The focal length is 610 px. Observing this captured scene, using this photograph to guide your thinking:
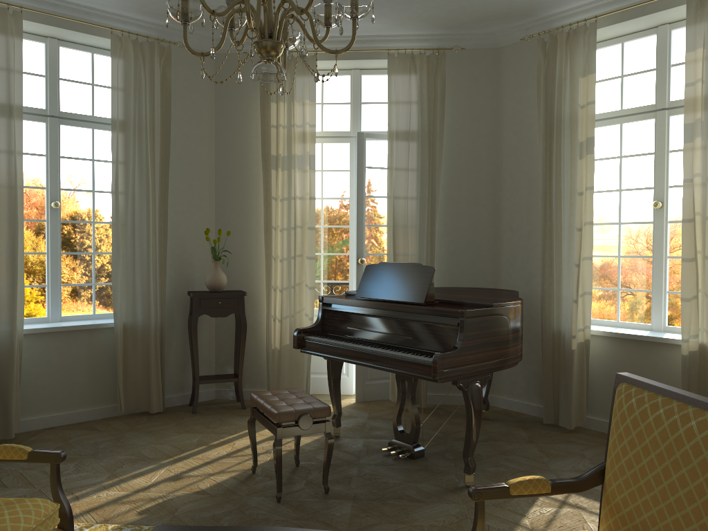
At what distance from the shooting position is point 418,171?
5.89 m

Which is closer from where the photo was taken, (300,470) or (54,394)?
(300,470)

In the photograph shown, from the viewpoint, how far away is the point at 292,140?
5.96 m

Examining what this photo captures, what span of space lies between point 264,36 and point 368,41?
405cm

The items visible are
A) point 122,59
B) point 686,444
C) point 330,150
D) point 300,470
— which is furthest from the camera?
point 330,150

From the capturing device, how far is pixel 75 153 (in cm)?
562

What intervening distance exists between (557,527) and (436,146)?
11.7 ft

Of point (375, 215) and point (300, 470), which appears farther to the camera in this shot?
point (375, 215)

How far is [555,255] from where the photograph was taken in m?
5.32

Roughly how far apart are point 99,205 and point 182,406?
81.8 inches

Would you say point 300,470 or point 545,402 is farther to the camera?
point 545,402

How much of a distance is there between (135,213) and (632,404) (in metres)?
4.58

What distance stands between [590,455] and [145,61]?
4.97 meters

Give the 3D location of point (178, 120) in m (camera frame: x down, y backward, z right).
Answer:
(-1.40, -5.92, -1.70)

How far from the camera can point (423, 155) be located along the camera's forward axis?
19.2 ft

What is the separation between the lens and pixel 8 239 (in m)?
4.80

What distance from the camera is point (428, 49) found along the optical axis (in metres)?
5.82

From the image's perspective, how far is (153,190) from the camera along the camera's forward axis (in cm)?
560

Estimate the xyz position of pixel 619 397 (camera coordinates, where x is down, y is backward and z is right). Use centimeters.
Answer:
(46, -216, 93)

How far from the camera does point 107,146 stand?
5806mm

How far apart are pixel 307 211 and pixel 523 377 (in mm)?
2603

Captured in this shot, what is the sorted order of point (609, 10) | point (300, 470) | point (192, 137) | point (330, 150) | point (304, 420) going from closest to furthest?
point (304, 420)
point (300, 470)
point (609, 10)
point (192, 137)
point (330, 150)

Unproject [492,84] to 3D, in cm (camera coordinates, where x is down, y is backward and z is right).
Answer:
(-176, -596, 135)
